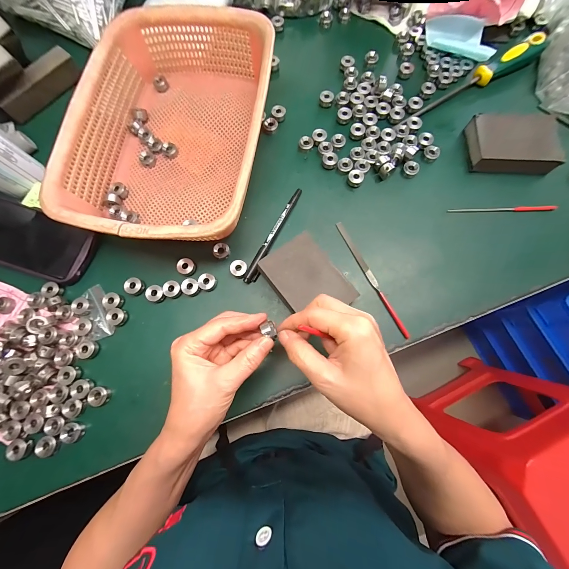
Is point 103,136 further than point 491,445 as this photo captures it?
No

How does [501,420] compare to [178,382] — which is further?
[501,420]

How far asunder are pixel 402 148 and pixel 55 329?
1.527ft

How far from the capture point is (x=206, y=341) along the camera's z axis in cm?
21.2

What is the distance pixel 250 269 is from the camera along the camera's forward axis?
30.8 centimetres

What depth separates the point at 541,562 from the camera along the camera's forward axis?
0.202 metres

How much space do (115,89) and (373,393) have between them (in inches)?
17.91

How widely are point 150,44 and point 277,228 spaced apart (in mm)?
300

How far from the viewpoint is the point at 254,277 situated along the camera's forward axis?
1.014 feet

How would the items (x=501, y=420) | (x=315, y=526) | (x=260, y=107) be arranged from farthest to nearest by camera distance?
(x=501, y=420) > (x=260, y=107) > (x=315, y=526)

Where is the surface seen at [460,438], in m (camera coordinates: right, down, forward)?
(0.430, 0.377, 0.634)

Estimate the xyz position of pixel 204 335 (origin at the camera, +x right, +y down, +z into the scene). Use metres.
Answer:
(-0.065, 0.041, 0.211)

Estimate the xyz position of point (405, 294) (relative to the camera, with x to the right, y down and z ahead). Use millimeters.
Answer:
(139, 12, 301)

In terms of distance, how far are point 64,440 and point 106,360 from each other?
0.270ft

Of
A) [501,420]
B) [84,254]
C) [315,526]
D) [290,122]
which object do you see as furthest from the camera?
[501,420]

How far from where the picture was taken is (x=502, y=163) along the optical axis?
321 millimetres

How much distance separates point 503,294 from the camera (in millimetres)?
303

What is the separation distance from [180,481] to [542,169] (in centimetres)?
52.9

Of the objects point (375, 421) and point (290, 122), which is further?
point (290, 122)

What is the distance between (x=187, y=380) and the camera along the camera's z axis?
204mm

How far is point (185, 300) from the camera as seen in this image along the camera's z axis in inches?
12.18

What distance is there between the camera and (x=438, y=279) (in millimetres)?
310

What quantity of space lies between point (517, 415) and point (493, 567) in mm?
986
